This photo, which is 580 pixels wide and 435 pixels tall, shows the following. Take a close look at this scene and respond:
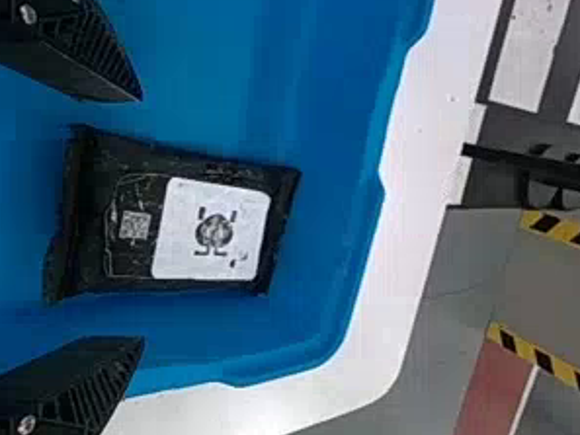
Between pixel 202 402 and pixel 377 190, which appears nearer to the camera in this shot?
pixel 377 190

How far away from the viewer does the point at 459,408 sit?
2.39 meters

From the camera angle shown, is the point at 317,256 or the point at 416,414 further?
the point at 416,414

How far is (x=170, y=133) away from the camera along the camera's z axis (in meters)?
0.24

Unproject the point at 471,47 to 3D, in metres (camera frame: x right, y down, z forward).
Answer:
(0.158, -0.148, 0.364)

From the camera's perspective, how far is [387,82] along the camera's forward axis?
0.767 feet

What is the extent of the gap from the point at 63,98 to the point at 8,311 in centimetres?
11.1

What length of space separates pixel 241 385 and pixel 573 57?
2.27 metres

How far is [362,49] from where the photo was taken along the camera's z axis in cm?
23.9

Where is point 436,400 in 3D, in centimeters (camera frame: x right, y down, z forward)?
(76.7, 96.2, 220.2)

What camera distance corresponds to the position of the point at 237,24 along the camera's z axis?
0.24m

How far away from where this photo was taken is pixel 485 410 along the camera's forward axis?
260.7cm

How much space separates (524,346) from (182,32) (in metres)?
2.40

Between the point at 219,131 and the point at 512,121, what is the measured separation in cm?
184.9

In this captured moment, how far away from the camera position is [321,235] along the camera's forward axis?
0.26 metres

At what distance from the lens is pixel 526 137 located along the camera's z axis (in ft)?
6.15

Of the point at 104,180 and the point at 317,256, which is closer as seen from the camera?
the point at 104,180

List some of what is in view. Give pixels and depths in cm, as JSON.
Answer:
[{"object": "black package", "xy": [88, 209], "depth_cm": 20.8}, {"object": "small square code", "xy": [135, 225], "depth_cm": 21.8}, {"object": "white label", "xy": [168, 227], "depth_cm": 22.8}]
